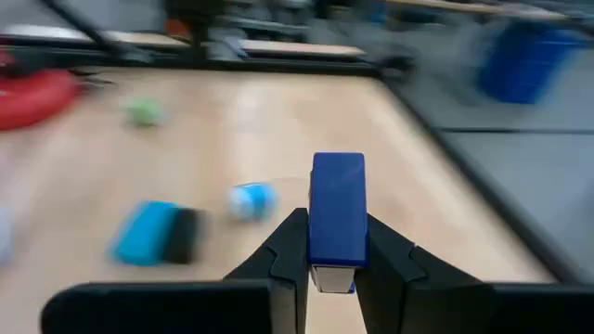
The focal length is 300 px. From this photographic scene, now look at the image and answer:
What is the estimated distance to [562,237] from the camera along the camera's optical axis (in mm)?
1595

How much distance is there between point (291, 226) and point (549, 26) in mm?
3417

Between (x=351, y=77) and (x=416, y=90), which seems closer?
(x=351, y=77)

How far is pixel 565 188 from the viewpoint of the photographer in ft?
6.374

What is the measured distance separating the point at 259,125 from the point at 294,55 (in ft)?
0.858

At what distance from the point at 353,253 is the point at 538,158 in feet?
9.044

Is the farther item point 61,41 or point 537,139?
point 537,139

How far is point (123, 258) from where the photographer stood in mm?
248

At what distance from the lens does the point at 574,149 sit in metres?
2.361

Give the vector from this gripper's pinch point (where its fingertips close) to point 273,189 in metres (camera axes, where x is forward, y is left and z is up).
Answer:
(0.236, 0.039, -0.003)

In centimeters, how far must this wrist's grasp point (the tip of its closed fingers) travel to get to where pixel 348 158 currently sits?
2.6

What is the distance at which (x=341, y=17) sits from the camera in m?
3.505

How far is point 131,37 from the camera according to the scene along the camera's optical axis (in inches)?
23.52

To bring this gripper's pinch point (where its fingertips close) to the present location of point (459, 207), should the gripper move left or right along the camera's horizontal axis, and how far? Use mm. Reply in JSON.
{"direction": "right", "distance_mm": 183}

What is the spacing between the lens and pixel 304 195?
1.128 ft

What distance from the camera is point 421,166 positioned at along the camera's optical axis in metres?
0.415

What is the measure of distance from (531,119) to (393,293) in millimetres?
3404

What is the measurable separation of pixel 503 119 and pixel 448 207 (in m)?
2.847

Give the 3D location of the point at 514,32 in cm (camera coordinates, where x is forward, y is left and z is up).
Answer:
(260.9, -189.0, 120.2)

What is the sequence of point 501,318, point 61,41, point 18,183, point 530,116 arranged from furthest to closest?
point 530,116
point 61,41
point 18,183
point 501,318

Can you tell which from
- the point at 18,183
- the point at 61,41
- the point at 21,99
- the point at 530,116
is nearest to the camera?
the point at 18,183

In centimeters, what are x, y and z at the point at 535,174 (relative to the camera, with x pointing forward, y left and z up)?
(202.4, -160.4, -2.9)

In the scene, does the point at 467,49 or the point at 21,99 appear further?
the point at 467,49

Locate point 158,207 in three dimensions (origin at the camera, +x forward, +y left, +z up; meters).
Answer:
(0.284, 0.132, -0.035)

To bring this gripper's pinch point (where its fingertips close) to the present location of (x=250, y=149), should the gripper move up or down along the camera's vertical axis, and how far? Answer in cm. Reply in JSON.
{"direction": "up", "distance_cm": 4.6}

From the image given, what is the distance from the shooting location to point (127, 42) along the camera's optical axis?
0.573 m

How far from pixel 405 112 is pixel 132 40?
1.771 ft
